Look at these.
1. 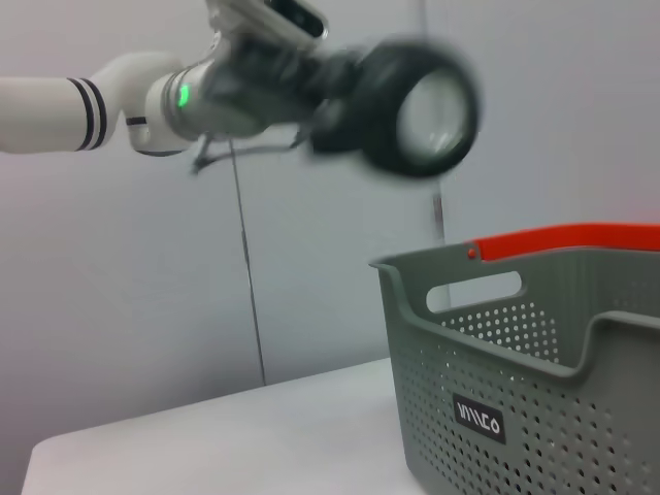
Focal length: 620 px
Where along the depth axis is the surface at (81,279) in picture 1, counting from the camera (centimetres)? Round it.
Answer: 82 cm
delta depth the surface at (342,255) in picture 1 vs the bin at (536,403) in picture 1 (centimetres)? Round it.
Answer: 55 cm
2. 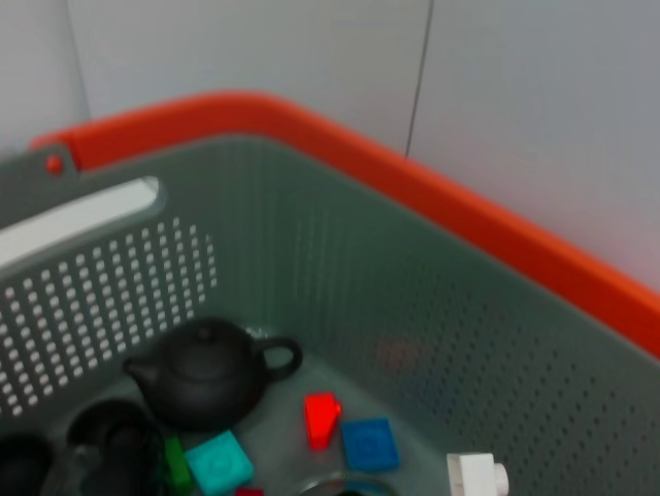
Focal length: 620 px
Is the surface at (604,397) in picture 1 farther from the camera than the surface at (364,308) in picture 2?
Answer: nope
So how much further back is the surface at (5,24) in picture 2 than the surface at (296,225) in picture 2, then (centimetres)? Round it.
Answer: 17 cm
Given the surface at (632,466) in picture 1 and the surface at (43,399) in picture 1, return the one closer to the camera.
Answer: the surface at (632,466) in picture 1
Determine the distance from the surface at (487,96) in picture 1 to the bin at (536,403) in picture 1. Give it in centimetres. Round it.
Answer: 52 cm
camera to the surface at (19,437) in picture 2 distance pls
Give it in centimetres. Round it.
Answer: 37 cm
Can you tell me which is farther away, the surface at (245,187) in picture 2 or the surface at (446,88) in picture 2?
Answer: the surface at (245,187) in picture 2
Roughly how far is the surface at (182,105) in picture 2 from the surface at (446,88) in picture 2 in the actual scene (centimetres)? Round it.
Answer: 15 cm
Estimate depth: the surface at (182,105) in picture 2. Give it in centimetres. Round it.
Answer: 36 cm
